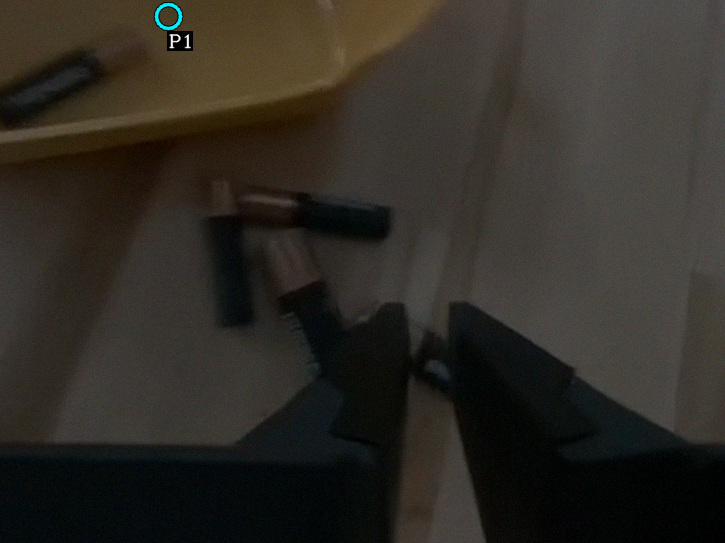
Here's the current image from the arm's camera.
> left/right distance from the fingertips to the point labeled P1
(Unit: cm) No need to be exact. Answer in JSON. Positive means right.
{"right_cm": -8}
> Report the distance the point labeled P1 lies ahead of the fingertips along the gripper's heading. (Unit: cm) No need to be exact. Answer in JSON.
{"value_cm": 9}
